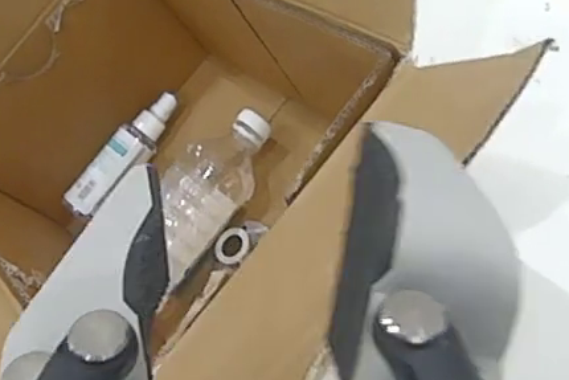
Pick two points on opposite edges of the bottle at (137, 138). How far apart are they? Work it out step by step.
Real span: about 13.6 cm
Edges: (69, 208), (176, 100)
Span in the image = sqrt((176 - 69)^2 + (208 - 100)^2) = 152 px
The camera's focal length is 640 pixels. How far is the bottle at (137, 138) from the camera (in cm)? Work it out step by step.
Distance = focal length * real span / span in the image = 640 * 13.6 / 152 = 57.3 cm
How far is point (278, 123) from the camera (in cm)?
54.3
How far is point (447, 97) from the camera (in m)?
0.24
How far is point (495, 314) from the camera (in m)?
0.09
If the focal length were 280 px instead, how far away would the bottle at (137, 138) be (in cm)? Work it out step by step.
Distance = focal length * real span / span in the image = 280 * 13.6 / 152 = 25.1 cm
